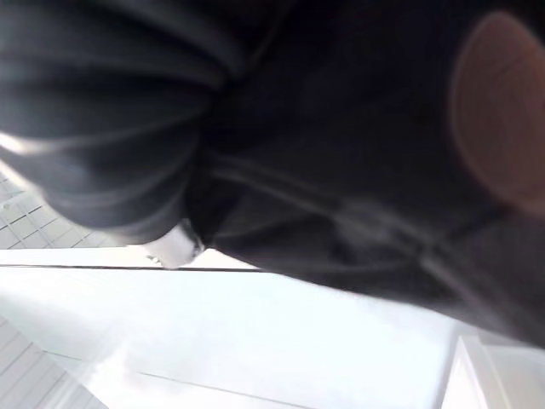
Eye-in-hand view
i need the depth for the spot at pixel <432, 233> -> 8.9 cm
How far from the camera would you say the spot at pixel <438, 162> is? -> 8.3 cm
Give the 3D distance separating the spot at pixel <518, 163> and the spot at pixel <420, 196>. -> 3.0 cm
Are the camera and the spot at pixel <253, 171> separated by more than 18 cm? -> no
